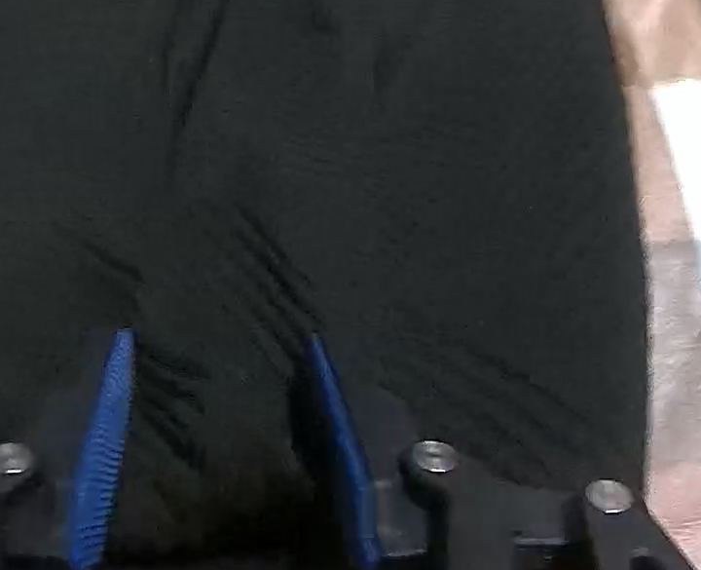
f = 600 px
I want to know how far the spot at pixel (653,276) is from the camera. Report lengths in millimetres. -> Depth: 168 millimetres.
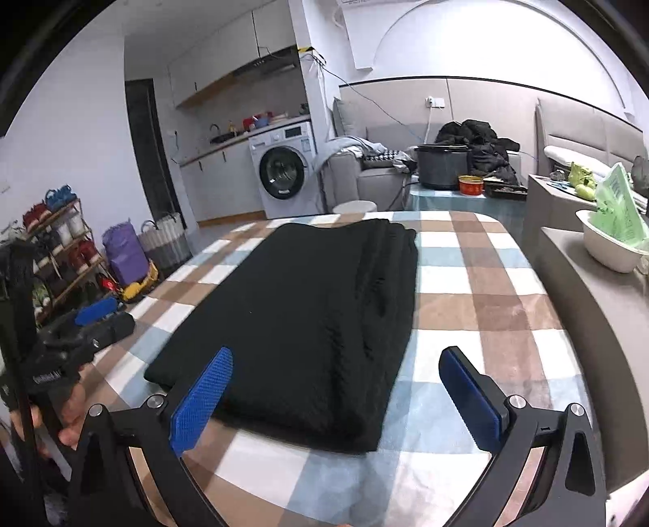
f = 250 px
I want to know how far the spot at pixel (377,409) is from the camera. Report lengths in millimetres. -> Depth: 167 millimetres.
